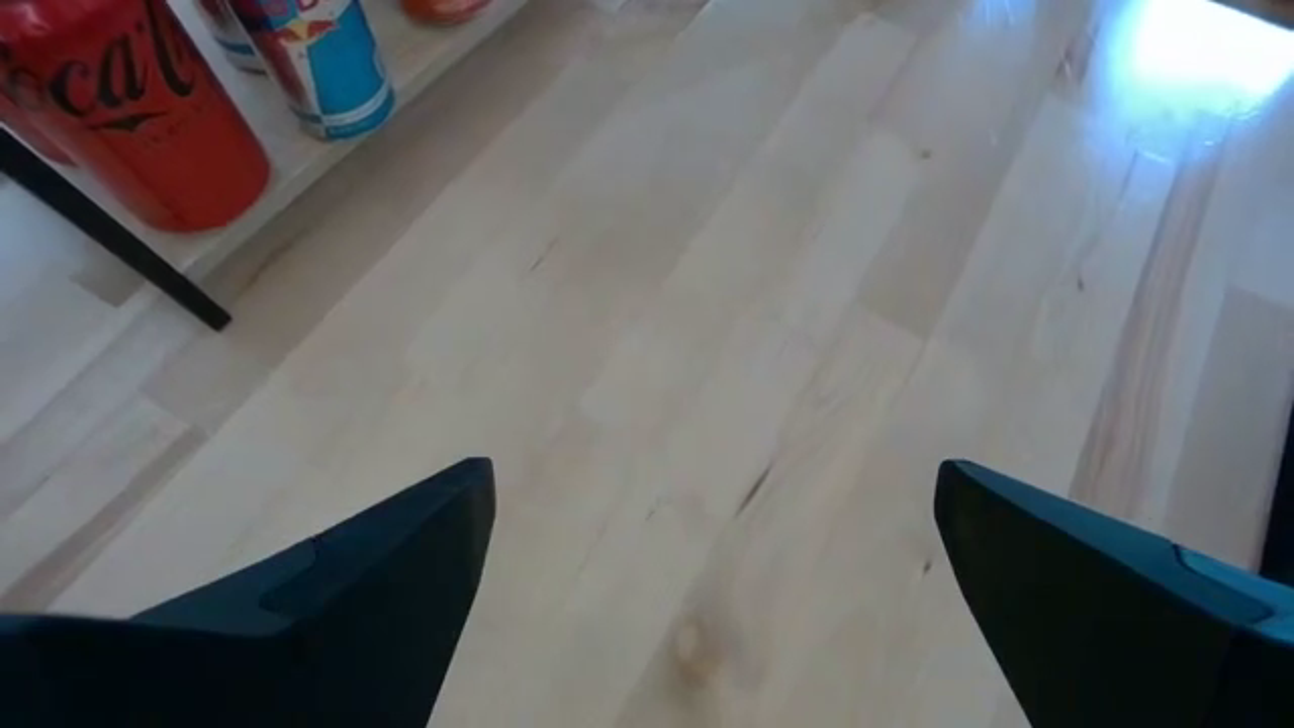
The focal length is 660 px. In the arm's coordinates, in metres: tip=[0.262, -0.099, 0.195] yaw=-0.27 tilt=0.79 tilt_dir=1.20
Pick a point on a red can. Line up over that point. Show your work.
Red can: at (110, 81)
Where the gripper would land: (631, 605)
Error right in the image ≈ -0.199 m
Error up in the image ≈ 0.164 m
Image right, in the arm's axes = (cos(yaw), sin(yaw)) = (cos(-0.27), sin(-0.27)) = (0.964, -0.267)
Image up, in the arm's axes = (-sin(yaw), cos(yaw)) = (0.267, 0.964)
Move = error right × image right + error up × image up = -0.199 × (0.964, -0.267) + 0.164 × (0.267, 0.964) = (-0.148, 0.211) m
Goal = tip + move = (0.262, -0.099) + (-0.148, 0.211) = (0.114, 0.112) m
Distance to move = √((-0.148)² + 0.211²) = 0.258 m
Lined up before the move (within 0.02 m)? 0.258 ≥ 0.02, so no
